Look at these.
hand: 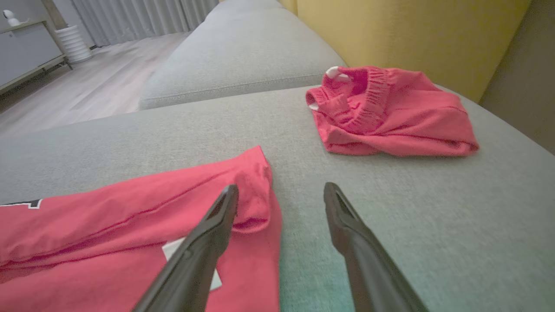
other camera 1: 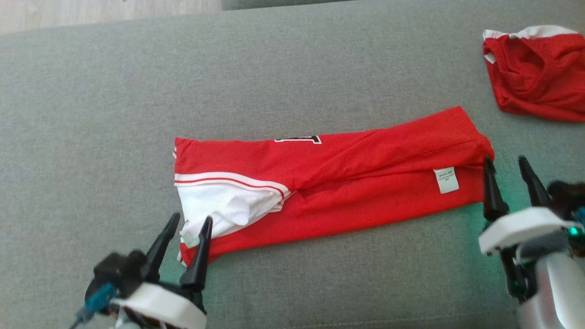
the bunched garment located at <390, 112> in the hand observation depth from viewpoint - 21cm.
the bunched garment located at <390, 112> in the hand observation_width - 8cm.
